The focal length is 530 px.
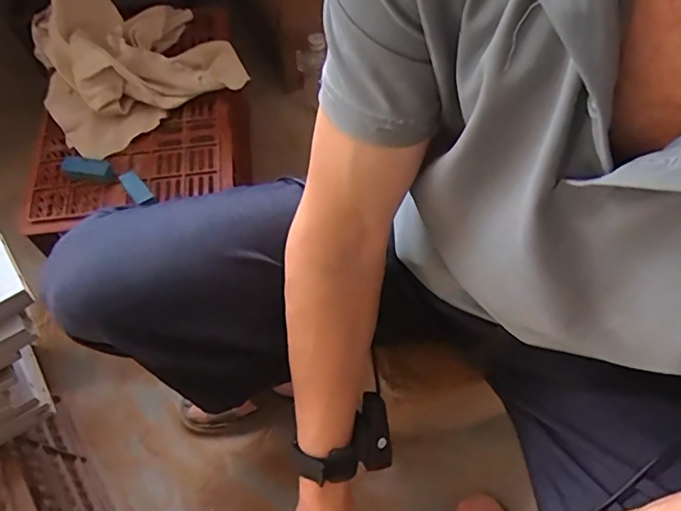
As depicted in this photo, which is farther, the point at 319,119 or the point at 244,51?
the point at 244,51

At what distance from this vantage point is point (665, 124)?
21.9 centimetres

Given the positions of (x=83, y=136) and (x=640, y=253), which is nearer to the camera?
(x=640, y=253)

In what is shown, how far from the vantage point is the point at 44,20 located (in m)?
0.781

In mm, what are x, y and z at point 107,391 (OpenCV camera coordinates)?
(-360, 209, 815)

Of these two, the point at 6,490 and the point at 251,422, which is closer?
the point at 6,490

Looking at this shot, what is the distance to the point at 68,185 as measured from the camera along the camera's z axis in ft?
2.432

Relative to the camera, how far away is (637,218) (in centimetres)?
24.8

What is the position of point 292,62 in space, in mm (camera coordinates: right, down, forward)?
(-99, -393, 1076)

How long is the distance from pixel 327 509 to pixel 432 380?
0.636 ft

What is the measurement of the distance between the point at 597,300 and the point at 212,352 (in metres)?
0.298

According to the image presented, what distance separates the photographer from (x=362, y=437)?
1.617 ft

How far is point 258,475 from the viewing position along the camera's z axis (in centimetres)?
78.1

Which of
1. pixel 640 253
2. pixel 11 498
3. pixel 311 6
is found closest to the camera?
pixel 640 253

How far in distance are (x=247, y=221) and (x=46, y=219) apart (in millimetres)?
406

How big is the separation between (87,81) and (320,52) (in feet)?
1.396

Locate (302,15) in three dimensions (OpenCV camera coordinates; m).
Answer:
(-0.070, -0.443, 0.976)

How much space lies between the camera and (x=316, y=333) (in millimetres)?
420

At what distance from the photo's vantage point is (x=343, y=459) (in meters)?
0.471

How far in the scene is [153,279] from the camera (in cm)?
41.7

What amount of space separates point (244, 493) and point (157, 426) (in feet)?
0.556

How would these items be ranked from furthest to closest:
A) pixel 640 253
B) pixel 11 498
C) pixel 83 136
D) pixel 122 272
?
pixel 83 136, pixel 11 498, pixel 122 272, pixel 640 253

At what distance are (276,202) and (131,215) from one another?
0.121 metres
